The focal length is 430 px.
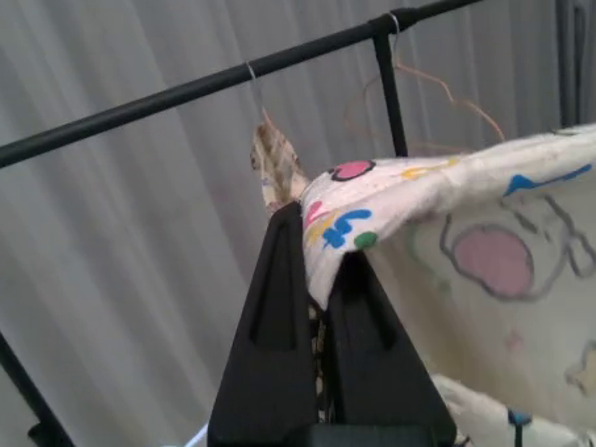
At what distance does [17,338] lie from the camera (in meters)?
1.119

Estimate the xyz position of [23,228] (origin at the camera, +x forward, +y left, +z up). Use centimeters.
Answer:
(106.6, 72.0, -1.2)

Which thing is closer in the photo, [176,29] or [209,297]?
[176,29]

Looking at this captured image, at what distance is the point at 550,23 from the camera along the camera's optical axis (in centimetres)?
158.6

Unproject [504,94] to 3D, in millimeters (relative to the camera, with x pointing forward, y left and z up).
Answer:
(1612, -752, 473)

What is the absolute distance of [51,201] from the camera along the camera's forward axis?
1081 mm

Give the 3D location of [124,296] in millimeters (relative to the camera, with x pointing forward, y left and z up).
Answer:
(1225, 512, -217)

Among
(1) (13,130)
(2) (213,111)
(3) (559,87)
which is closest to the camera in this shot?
(1) (13,130)

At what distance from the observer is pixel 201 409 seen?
1392 mm

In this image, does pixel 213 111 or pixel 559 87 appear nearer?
pixel 213 111

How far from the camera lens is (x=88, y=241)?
114.7 cm

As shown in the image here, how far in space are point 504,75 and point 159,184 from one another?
1273mm

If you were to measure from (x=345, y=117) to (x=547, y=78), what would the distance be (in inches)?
34.13

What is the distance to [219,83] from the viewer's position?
0.654 m

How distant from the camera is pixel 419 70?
56.96 inches

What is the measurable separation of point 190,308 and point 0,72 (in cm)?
80.5

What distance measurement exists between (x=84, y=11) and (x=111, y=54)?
11.0 centimetres

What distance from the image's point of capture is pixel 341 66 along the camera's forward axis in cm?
133.0

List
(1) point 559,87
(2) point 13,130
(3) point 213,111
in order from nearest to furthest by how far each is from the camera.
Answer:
(2) point 13,130 → (3) point 213,111 → (1) point 559,87

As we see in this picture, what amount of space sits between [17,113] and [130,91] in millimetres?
276

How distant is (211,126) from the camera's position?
120.5cm

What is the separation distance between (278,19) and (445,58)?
1.993 feet

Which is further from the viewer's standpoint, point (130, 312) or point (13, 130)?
point (130, 312)
